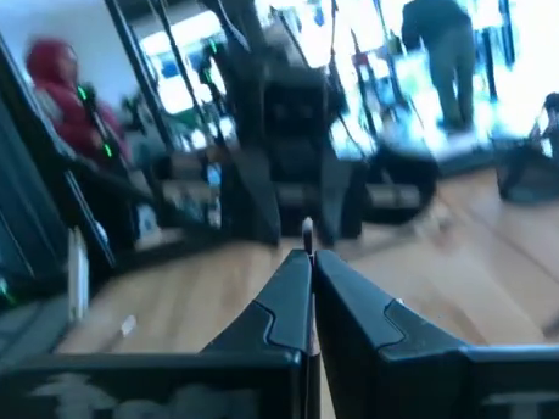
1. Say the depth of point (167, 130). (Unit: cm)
roughly 189.4 centimeters
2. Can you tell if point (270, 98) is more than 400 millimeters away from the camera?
no
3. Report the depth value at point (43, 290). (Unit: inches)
roughly 29.1 inches
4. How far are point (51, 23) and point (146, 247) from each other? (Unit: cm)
roughly 337.9 centimeters
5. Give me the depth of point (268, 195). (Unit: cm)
roughly 23.9 centimeters
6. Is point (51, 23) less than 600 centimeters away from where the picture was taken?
yes
